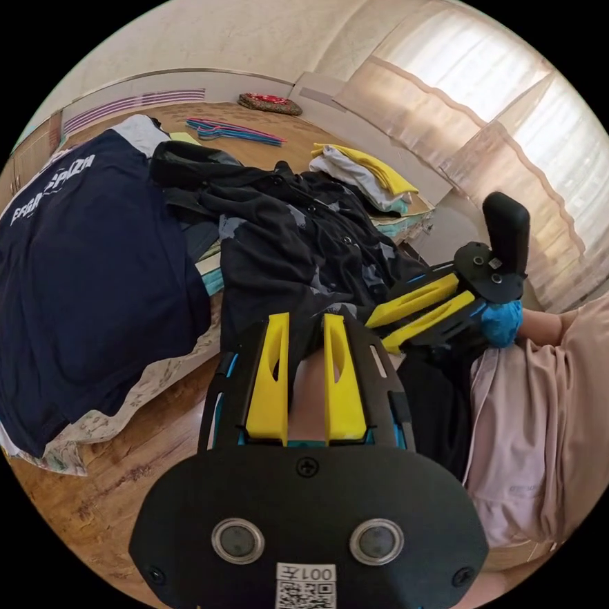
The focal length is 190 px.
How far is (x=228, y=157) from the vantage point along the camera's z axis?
0.317 m

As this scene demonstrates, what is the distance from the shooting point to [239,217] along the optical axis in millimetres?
267

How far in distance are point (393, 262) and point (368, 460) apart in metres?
0.391

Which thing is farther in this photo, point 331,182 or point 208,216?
point 331,182

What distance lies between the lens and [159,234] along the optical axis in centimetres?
21.4

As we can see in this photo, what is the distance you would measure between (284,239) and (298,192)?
0.152 meters

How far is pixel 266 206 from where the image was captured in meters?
0.276

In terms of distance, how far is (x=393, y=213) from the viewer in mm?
703

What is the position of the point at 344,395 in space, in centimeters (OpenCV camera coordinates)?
(1.5, 3.6, 7.0)

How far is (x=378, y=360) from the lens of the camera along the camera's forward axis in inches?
3.35

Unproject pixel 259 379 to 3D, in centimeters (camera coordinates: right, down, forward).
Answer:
(-1.9, 3.1, 7.7)

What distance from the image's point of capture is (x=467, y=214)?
1149mm

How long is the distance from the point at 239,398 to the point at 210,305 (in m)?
0.222

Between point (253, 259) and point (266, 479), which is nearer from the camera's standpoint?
point (266, 479)

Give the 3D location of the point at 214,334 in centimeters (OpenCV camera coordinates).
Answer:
(-19.3, 6.1, 38.7)

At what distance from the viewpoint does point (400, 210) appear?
2.169 feet

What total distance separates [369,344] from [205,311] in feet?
0.765

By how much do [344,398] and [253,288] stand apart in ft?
0.642

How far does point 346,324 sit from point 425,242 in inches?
74.61

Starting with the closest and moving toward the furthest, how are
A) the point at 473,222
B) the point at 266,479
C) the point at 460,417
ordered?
the point at 266,479 < the point at 460,417 < the point at 473,222

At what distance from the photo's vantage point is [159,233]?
21.4cm

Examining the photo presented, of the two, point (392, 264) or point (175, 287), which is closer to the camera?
point (175, 287)

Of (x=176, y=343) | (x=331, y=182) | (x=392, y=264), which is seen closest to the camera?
(x=176, y=343)
